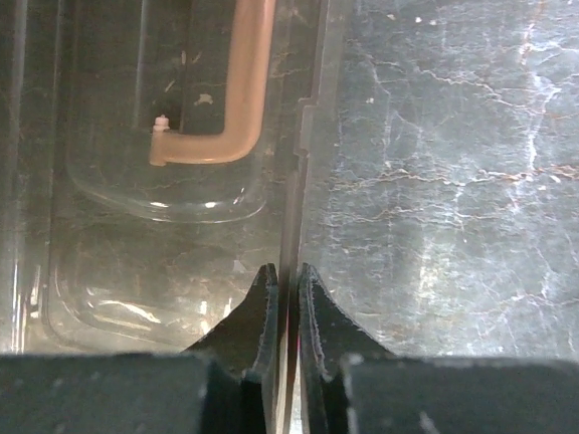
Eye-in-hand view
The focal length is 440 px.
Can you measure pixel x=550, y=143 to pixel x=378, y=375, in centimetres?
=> 21.5
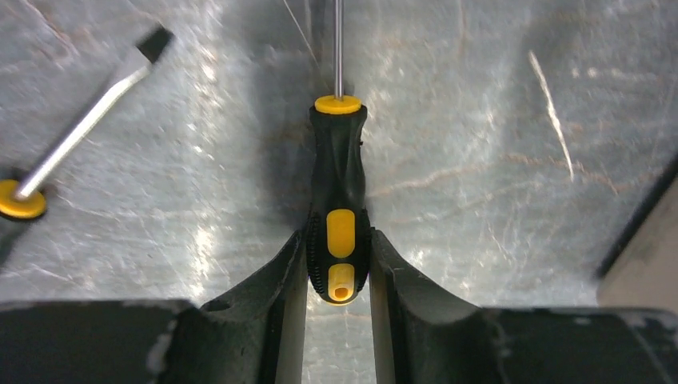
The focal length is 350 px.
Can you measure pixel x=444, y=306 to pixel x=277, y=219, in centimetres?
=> 9.0
